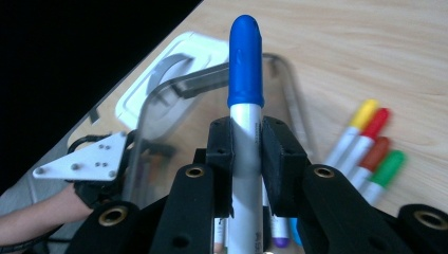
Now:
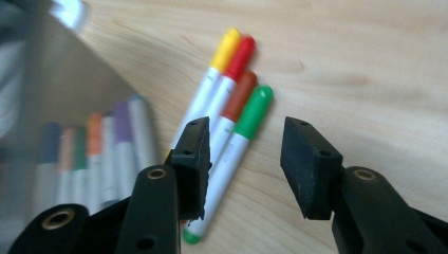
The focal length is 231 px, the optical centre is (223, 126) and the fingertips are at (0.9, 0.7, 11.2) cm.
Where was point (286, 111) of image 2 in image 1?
[415, 175]
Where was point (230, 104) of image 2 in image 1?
[368, 157]
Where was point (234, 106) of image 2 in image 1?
[371, 160]
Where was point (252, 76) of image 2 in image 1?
[387, 140]
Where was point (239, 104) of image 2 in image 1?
[376, 159]
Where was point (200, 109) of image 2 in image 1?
[338, 157]
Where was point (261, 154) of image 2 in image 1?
[389, 203]
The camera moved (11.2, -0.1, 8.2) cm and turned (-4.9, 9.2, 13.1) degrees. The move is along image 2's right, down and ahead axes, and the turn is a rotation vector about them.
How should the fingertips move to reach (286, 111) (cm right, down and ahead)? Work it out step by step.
In image 1: (415, 175)
Lens distortion: small
Corrected for the turn = (415, 175) rotated by (4.9, -9.2, -13.1) degrees = (362, 115)
Shift in x = 362 - 286 = 76 px
Pixels from centre = 362 - 223 = 139 px
Depth = (focal length × move right - pixels from centre × move ahead) / shift = (231 × 11.2 - 139 × 8.2) / 76 = (2587.2 - 1139.8) / 76 = 1447.4 / 76 = 19.0 cm
Right of the camera = (x - centre x) × depth / focal length = (286 - 223) × 19.0 / 231 = 5.2 cm
Down from the camera = (y - centre y) × depth / focal length = (111 - 126) × 19.0 / 231 = -1.2 cm
Offset = (right, down, depth) - fingertips = (5.2, -1.2, 19.0) - (0.9, 0.7, 11.2) = (4.3, -1.9, 7.8) cm
Between the fingers? no
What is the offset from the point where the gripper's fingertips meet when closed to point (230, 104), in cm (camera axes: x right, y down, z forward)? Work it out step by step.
In image 1: (368, 157)
Lens distortion: small
Corrected for the turn = (368, 157) rotated by (4.9, -9.2, -13.1) degrees = (321, 109)
Shift in x = 321 - 230 = 91 px
Pixels from centre = 321 - 223 = 98 px
Depth = (focal length × move right - pixels from centre × move ahead) / shift = (231 × 11.2 - 98 × 8.2) / 91 = (2587.2 - 803.6) / 91 = 1783.6 / 91 = 19.6 cm
Right of the camera = (x - centre x) × depth / focal length = (230 - 223) × 19.6 / 231 = 0.6 cm
Down from the camera = (y - centre y) × depth / focal length = (104 - 126) × 19.6 / 231 = -1.9 cm
Offset = (right, down, depth) - fingertips = (0.6, -1.9, 19.6) - (0.9, 0.7, 11.2) = (-0.3, -2.6, 8.4) cm
Between the fingers? no
